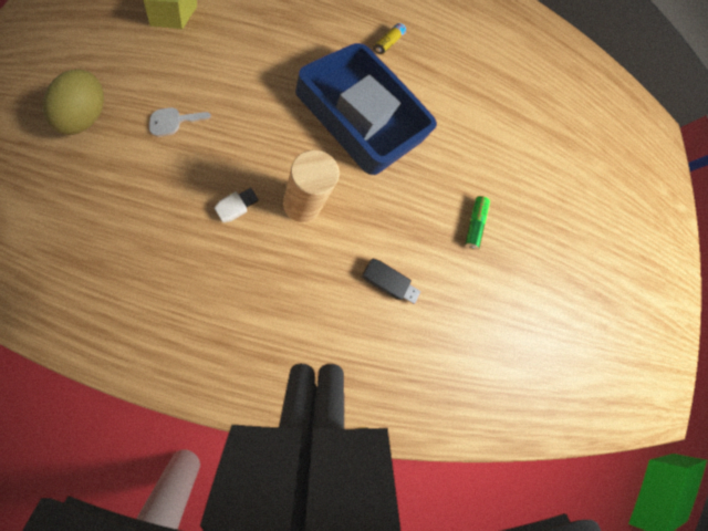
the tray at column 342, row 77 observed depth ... 300 millimeters
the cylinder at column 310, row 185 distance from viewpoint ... 210 millimeters
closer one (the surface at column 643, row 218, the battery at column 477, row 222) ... The battery at column 477, row 222
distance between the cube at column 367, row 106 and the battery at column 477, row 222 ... 138 millimeters
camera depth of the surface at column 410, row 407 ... 274 millimeters
